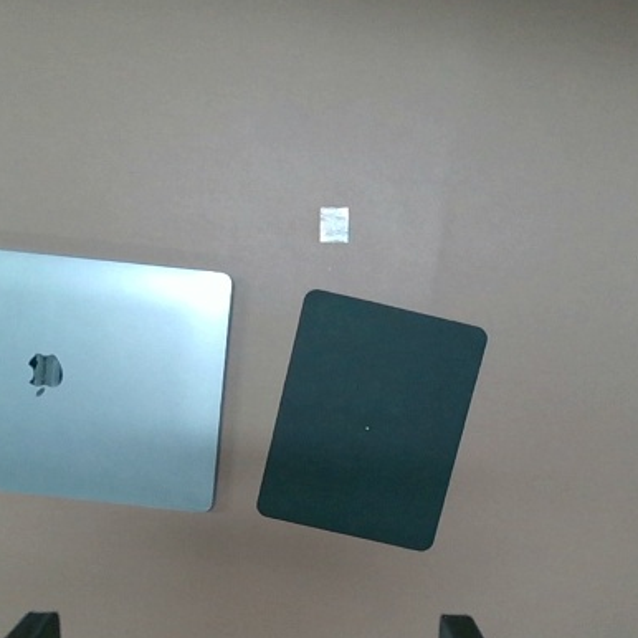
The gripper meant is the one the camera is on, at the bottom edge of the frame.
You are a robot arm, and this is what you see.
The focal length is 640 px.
What's the left-right separation from the fingertips to the silver laptop at [45, 376]? -> 20.0 centimetres left.
Along the approach axis only, how far from the fingertips to the silver laptop at [45, 376]? -> Approx. 38.7 centimetres.
